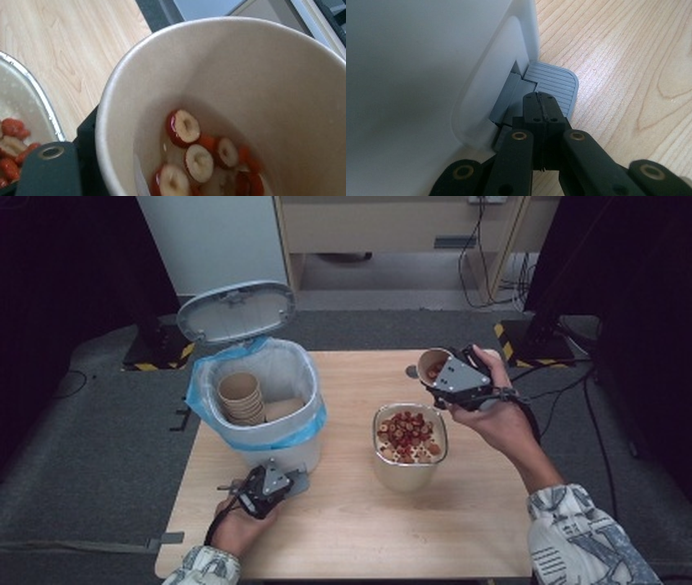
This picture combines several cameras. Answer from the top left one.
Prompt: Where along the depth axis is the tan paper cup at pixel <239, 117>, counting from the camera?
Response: The distance from the camera to the tan paper cup at pixel <239, 117> is 4.9 inches.

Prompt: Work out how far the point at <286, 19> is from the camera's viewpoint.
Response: The estimated depth of the point at <286, 19> from the camera is 51.1 inches.

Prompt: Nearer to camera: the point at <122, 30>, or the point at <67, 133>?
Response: Depth-wise, of the point at <122, 30> and the point at <67, 133>, the nearer is the point at <67, 133>.

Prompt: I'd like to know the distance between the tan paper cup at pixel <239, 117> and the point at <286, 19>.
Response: The tan paper cup at pixel <239, 117> and the point at <286, 19> are 53.6 inches apart.

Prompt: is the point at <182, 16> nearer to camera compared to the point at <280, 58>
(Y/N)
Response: N

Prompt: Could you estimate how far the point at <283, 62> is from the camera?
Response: The estimated depth of the point at <283, 62> from the camera is 3.7 inches.

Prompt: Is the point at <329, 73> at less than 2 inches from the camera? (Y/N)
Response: N

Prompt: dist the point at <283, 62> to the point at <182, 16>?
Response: Going straight from the point at <283, 62> to the point at <182, 16> covers 66.1 inches.

